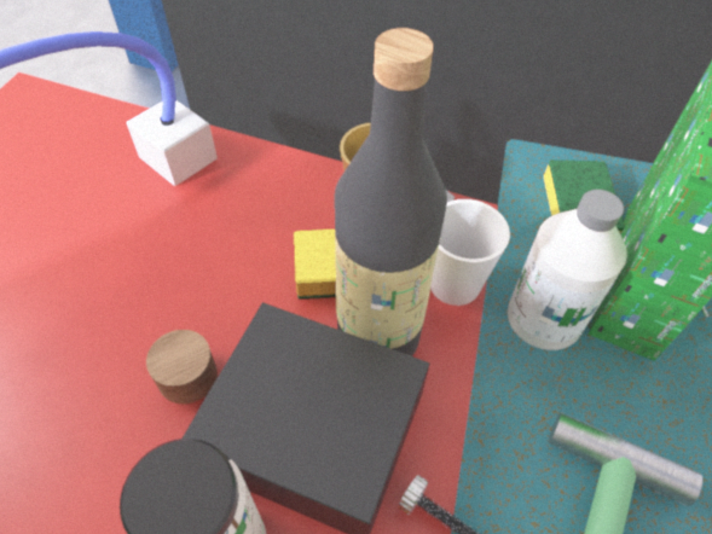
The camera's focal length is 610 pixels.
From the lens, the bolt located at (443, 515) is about 451 mm away.
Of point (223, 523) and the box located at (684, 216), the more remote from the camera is the box located at (684, 216).
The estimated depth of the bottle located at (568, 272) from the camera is 466 mm.
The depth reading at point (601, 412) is 519 mm.
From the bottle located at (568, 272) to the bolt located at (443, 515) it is 205 mm.
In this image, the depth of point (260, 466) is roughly 431 mm.
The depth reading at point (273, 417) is 453 mm.
